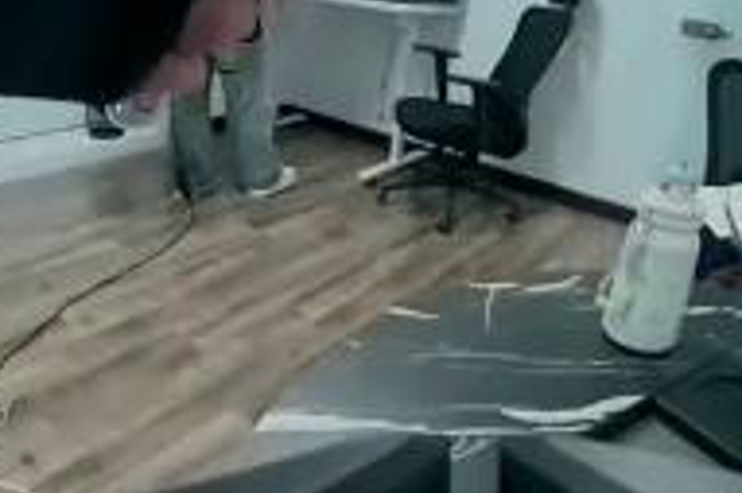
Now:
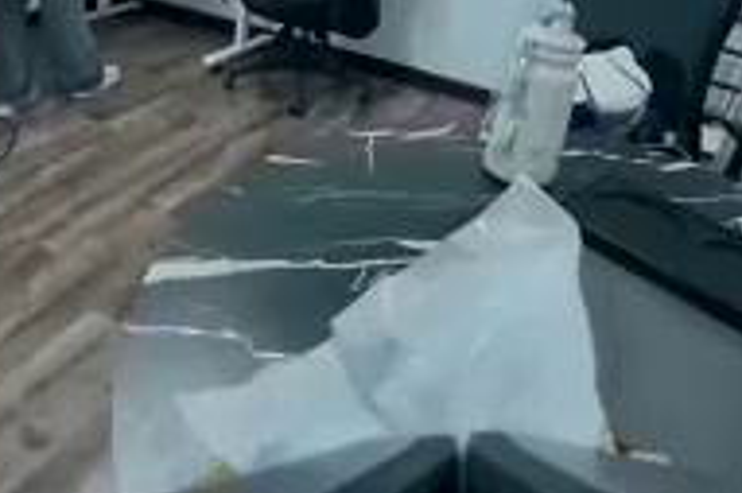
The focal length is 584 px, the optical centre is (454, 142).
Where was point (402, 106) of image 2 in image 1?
[548, 226]
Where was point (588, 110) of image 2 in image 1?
[731, 247]
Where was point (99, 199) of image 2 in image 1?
[251, 303]
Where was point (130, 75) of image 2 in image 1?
[300, 180]
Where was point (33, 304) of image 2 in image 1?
[176, 397]
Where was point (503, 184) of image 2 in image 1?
[618, 349]
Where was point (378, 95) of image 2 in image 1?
[525, 213]
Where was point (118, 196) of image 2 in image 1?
[269, 301]
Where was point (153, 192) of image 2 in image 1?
[301, 300]
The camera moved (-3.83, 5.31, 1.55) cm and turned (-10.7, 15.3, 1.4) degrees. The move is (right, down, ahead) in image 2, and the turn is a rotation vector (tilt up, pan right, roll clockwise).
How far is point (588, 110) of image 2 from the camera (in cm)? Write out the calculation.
Match in image 1: (731, 247)
Lens distortion: too large to triangulate
Depth by eye ~ 134.8 cm
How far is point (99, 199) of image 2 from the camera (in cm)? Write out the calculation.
Match in image 1: (251, 303)
Lens distortion: too large to triangulate
Depth by eye ~ 160.8 cm
